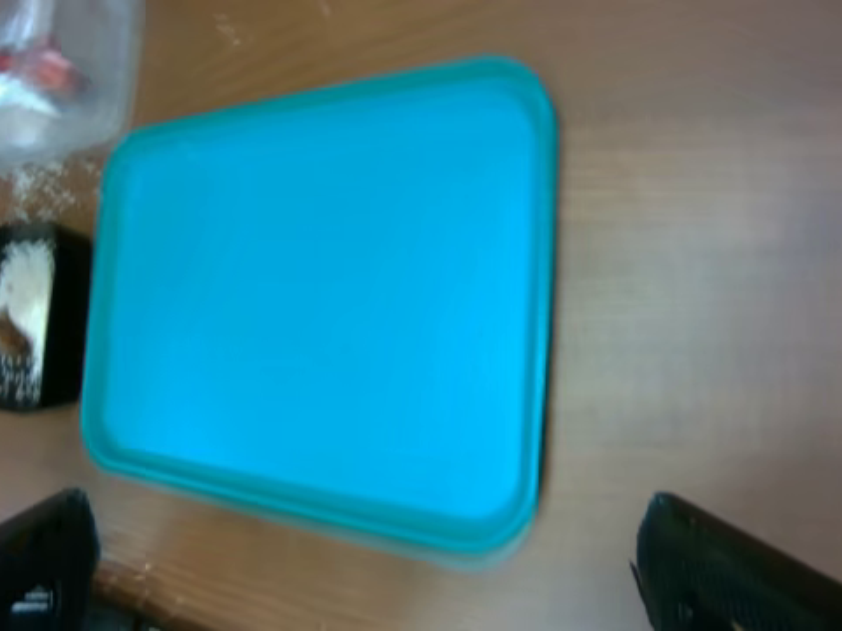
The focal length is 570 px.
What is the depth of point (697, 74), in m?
0.316
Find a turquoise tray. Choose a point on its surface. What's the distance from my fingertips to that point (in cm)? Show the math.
Where the fingertips would meet: pixel (363, 522), depth ≈ 9.5 cm
Turquoise tray: pixel (318, 347), depth ≈ 41.7 cm
Forward = object depth - fingertip depth = 41.7 - 9.5 = 32.2 cm
Right of the fingertips ≈ -3.4 cm
Down from the fingertips ≈ -1.0 cm
Straight-line distance = √(forward² + right² + down²) = √(32.2² + (-3.4)² + (-1.0)²) = 32.4 cm
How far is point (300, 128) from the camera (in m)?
0.449
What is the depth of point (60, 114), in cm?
57.3
